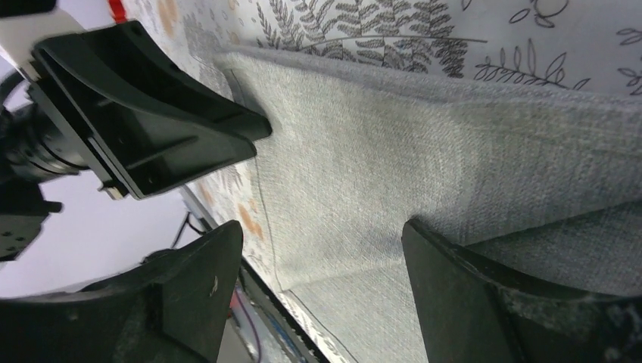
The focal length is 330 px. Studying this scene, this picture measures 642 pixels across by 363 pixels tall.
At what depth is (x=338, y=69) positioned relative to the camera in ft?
0.473

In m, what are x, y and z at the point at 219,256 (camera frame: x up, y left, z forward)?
(-0.025, 0.037, 0.115)

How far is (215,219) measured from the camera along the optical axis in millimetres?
593

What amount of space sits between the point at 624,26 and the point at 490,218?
0.061 metres

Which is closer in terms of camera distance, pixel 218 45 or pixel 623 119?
pixel 623 119

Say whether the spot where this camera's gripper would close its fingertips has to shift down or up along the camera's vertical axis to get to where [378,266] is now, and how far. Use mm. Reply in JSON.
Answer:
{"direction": "down", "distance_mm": 28}

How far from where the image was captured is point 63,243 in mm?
746

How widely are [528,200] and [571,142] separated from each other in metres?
0.022

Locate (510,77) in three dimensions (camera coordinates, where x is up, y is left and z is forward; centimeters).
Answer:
(3.1, -5.3, 9.2)

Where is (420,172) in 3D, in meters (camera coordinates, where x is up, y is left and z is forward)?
(0.005, -0.038, 0.130)

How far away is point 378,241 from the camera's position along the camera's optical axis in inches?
6.87

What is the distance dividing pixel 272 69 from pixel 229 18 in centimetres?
7.9

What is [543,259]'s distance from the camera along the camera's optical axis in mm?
101

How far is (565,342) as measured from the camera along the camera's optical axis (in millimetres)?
53

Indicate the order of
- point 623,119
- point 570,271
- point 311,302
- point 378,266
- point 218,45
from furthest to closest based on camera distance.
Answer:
point 311,302 > point 218,45 > point 378,266 > point 570,271 > point 623,119

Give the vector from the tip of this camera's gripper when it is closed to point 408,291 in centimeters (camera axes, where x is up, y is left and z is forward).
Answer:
(-3.9, -4.6, 2.6)

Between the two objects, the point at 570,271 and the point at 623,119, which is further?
the point at 570,271

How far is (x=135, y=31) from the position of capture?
0.218m

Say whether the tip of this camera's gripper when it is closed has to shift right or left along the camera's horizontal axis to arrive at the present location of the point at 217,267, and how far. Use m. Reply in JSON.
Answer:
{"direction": "left", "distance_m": 0.036}

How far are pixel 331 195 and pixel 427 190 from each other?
7.6 cm

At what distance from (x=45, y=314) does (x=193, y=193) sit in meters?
0.713

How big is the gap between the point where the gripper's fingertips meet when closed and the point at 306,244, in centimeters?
11.0

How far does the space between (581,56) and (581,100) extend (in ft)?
0.035

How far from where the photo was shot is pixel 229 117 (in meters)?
0.224

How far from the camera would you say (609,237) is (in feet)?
0.277

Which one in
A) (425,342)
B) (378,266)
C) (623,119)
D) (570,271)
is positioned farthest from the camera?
(378,266)

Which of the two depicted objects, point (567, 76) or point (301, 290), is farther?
point (301, 290)
